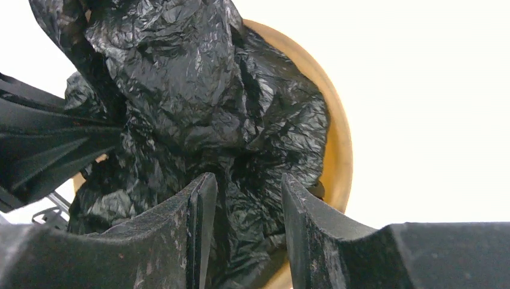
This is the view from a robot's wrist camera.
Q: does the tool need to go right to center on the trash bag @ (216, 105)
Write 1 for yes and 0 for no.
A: 0
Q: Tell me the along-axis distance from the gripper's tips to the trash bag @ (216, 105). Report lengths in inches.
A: 1.7
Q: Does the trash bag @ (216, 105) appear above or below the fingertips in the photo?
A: above
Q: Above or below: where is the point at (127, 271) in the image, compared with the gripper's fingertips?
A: below
